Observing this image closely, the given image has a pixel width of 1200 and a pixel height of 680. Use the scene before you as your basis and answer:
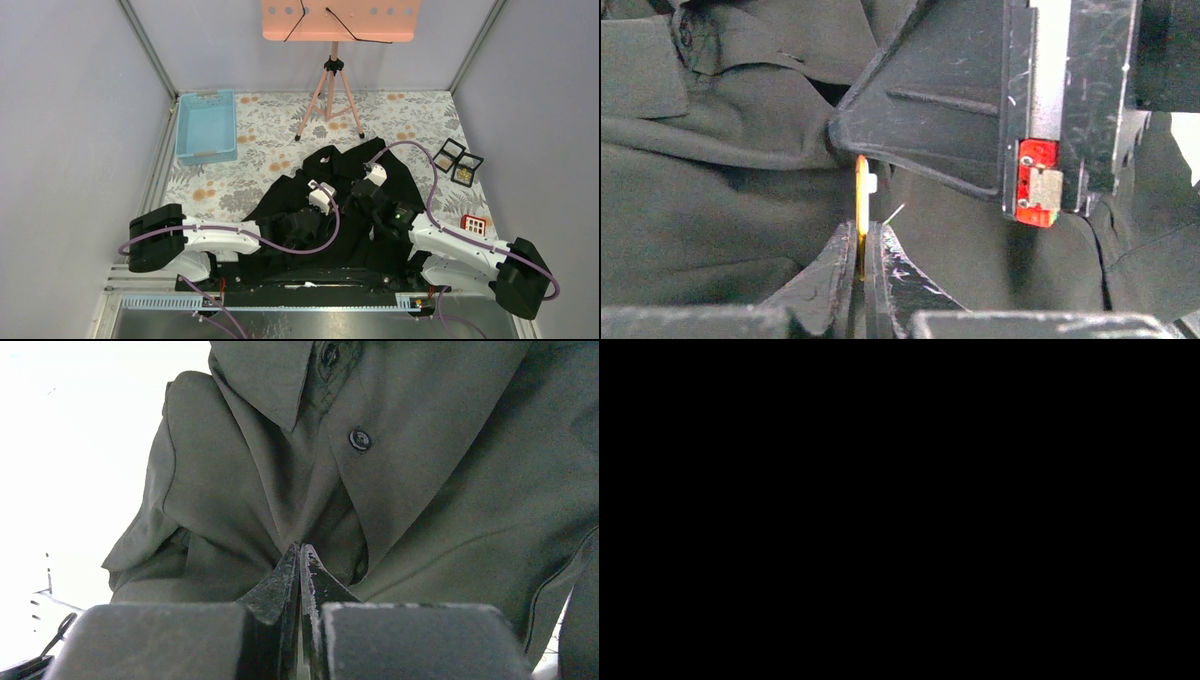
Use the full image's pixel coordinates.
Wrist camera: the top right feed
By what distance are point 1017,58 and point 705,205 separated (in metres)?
0.165

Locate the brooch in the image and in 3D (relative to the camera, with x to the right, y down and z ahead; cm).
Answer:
[861,194], at (-1.2, 0.8, 13.6)

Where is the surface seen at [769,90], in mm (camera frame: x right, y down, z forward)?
(-78, -47, 256)

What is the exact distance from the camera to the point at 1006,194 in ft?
0.333

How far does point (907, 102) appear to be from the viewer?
5.42 inches

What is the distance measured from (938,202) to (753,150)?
11.2 centimetres

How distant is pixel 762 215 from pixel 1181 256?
0.257m

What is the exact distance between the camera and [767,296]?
0.655 feet

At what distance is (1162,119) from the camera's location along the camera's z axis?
326 mm

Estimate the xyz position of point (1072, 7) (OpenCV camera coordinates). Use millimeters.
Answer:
(31, -29, 81)

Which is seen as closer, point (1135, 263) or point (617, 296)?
point (617, 296)

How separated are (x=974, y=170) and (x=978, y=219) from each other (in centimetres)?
14.5

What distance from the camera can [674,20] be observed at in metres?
0.242

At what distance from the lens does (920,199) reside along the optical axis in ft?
0.862

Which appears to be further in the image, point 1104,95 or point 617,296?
point 617,296

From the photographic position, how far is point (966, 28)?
11.9 cm

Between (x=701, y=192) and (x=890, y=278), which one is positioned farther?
(x=701, y=192)

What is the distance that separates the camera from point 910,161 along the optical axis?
0.455 ft
